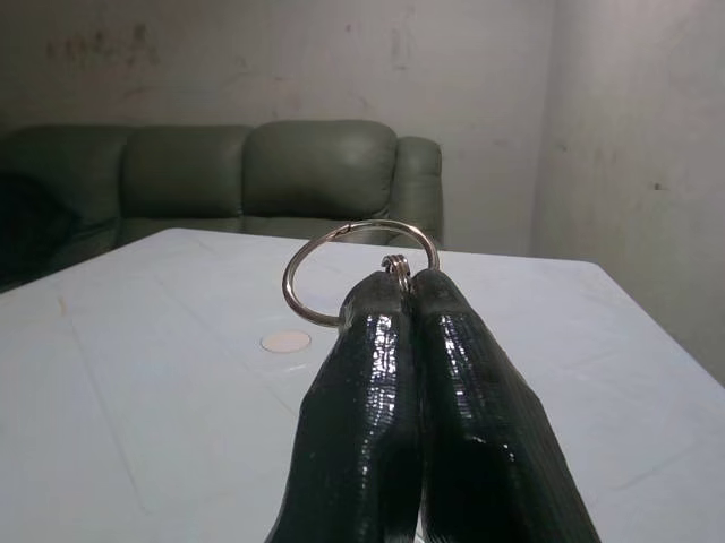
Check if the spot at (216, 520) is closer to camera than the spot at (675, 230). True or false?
true

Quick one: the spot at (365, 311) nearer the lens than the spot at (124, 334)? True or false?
true

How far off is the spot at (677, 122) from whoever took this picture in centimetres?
75.0 cm

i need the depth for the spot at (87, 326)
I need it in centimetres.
47.4 cm

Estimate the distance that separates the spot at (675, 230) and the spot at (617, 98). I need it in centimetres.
36.2 cm

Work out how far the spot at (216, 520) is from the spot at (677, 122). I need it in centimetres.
86.4 cm

